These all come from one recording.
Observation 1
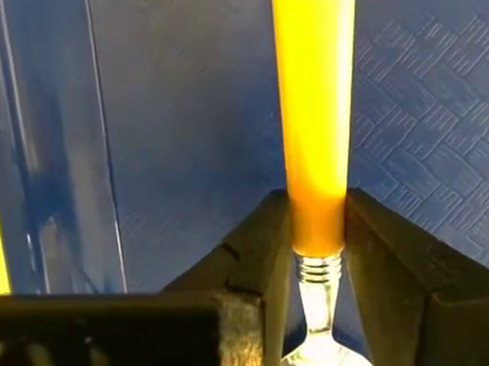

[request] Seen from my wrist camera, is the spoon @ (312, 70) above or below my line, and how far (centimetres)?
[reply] 3.8 centimetres up.
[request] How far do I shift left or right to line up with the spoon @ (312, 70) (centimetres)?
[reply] 0.4 centimetres left.
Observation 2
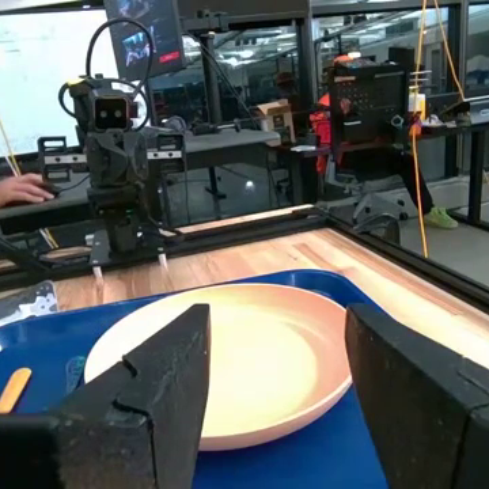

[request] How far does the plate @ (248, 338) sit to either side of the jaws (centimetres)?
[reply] 0.5 centimetres left.
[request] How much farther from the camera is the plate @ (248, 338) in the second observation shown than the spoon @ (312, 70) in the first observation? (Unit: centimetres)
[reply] 38.2 centimetres.
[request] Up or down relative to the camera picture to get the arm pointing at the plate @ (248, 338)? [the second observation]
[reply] Down.
